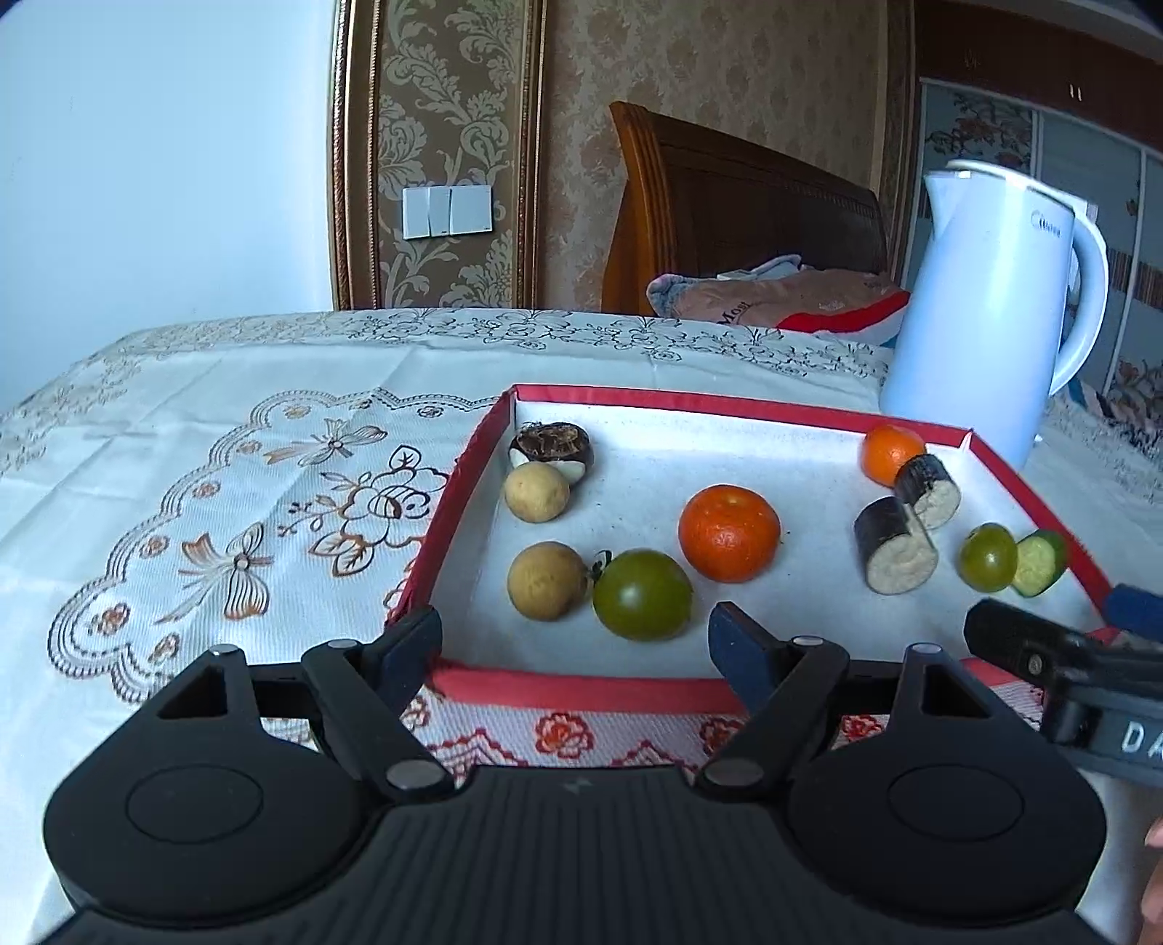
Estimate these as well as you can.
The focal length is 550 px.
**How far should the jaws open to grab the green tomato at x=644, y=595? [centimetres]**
3.4 cm.

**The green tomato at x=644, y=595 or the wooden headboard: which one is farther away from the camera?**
The wooden headboard.

